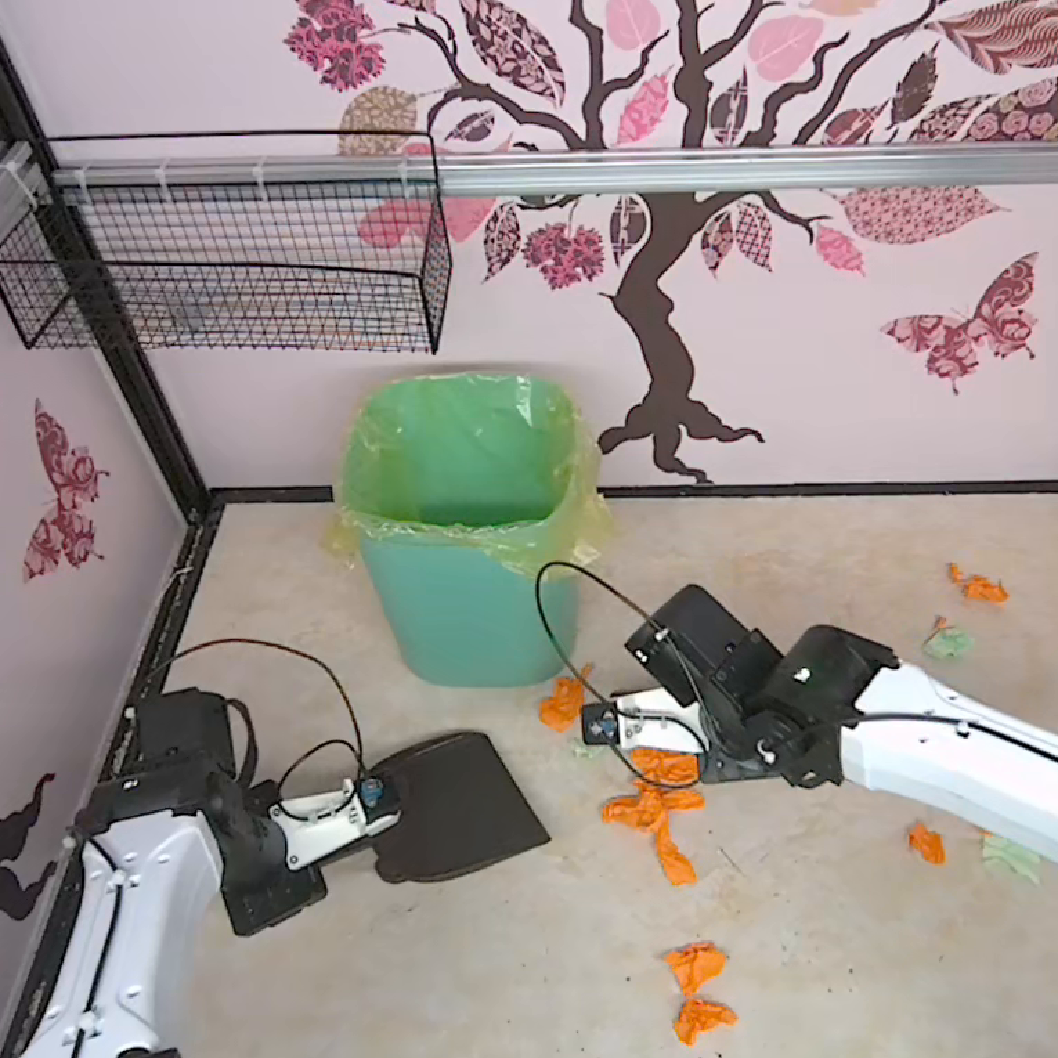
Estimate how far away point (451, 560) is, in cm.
86.5
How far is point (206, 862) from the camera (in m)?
0.576
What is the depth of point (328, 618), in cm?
111.7
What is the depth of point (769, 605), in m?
1.128
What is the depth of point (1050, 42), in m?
0.879
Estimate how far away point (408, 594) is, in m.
0.968
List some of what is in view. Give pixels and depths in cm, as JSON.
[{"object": "black wire basket", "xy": [363, 267], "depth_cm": 81.9}]
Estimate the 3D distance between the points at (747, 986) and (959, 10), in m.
0.854
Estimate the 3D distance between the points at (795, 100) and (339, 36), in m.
0.405
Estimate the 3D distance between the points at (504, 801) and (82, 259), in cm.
66.7
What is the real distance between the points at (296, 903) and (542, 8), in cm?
75.1
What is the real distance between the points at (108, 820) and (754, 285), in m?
0.795
